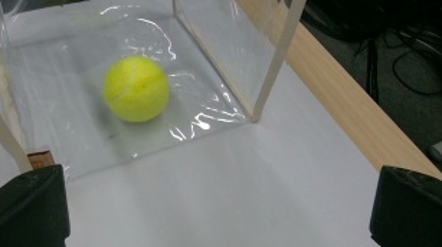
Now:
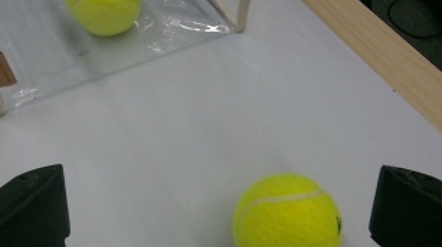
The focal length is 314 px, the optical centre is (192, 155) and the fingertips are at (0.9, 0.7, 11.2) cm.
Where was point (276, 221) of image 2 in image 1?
out of view
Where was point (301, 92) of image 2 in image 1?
[307, 187]
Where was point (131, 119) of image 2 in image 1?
[152, 206]
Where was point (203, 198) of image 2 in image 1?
out of view
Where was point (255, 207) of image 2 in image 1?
out of view
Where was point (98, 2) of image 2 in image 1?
[131, 90]
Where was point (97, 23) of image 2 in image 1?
[128, 110]
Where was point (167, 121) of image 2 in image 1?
[185, 209]
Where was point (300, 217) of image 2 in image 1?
out of view
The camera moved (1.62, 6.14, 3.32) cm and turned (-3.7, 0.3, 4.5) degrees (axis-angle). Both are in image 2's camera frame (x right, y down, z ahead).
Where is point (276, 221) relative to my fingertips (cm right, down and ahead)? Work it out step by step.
In image 1: out of view, so can't triangulate
Depth ≈ 17.2 cm
Right of the camera = (x − centre x) × depth ÷ focal length = (276 − 192) × 17.2 ÷ 314 = 4.6 cm
Down from the camera = (y − centre y) × depth ÷ focal length = (221 − 155) × 17.2 ÷ 314 = 3.6 cm
From the fingertips = (right, down, depth) − fingertips = (4.6, 3.6, 17.2) − (0.9, 0.7, 11.2) = (3.7, 2.9, 6.0) cm
Would closing now pinch that exact spot? no
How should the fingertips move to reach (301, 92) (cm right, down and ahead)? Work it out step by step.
In image 1: (307, 187)
Lens distortion: small
With the camera's turn undone = (307, 187) rotated by (3.7, -0.3, -4.5) degrees = (306, 158)
Parallax in y = 158 − 92 = 66 px
Pixels from centre = 158 − 155 = 3 px
Depth = (focal length × move down − pixels from centre × move ahead) ÷ parallax = (314 × 6.14 − 3 × 3.32) ÷ 66 = (1927.96 − 9.96) ÷ 66 = 1918 ÷ 66 = 29.1 cm
Right of the camera = (x − centre x) × depth ÷ focal length = (301 − 192) × 29.1 ÷ 314 = 10.1 cm
Down from the camera = (y − centre y) × depth ÷ focal length = (92 − 155) × 29.1 ÷ 314 = -5.8 cm
From the fingertips = (right, down, depth) − fingertips = (10.1, -5.8, 29.1) − (0.9, 0.7, 11.2) = (9.2, -6.5, 17.9) cm
Would closing now pinch that exact spot? no
